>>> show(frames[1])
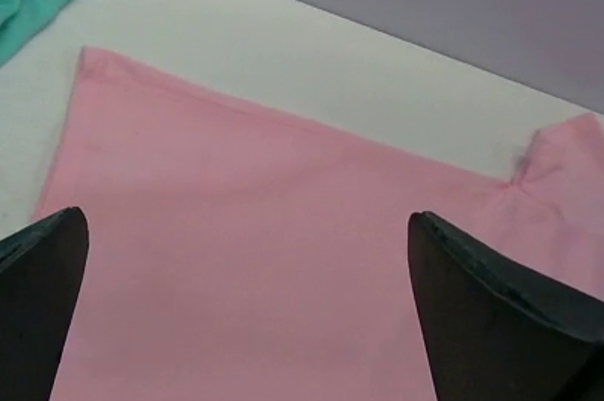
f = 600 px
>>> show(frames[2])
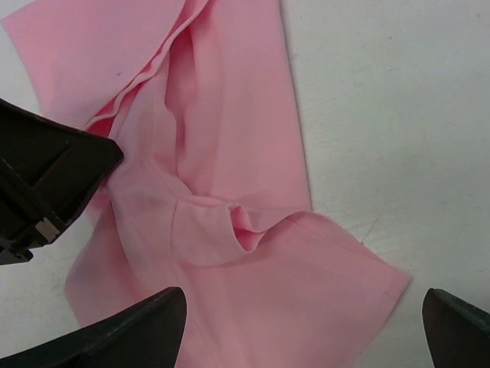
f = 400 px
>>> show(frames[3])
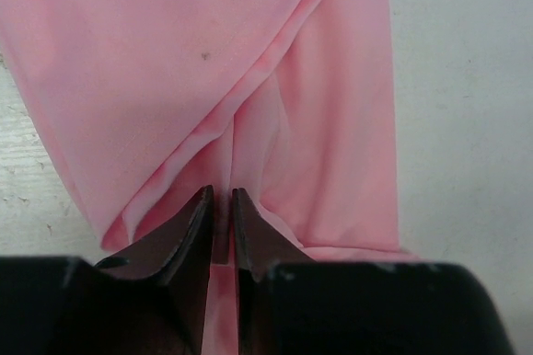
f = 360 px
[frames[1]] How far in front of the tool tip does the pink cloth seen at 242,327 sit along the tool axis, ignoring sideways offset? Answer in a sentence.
That'd be 6.4 cm.
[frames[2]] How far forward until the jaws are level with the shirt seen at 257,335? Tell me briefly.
The shirt seen at 257,335: 3.8 cm.
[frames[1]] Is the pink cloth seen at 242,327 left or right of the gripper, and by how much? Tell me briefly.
1.2 cm to the left, approximately.
